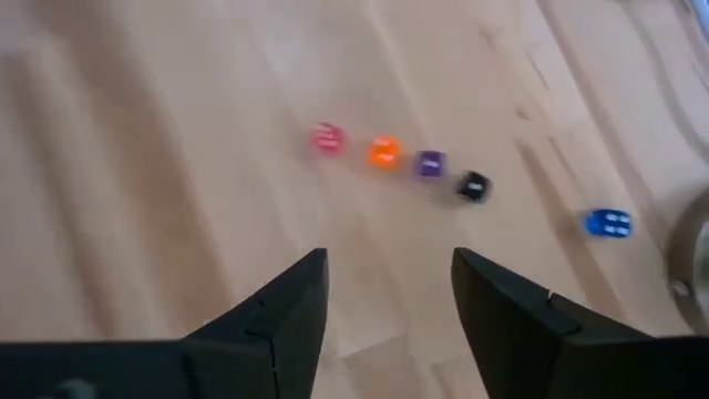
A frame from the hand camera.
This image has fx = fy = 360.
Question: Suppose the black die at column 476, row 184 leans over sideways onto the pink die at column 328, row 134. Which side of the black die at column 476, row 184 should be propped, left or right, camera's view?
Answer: left

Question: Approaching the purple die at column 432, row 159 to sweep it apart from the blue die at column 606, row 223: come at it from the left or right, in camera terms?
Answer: right

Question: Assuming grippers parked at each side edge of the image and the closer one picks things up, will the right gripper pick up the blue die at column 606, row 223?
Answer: yes

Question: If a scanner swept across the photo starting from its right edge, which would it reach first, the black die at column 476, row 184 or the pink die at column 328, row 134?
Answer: the black die

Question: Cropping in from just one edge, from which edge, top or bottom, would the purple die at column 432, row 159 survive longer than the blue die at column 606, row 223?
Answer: bottom

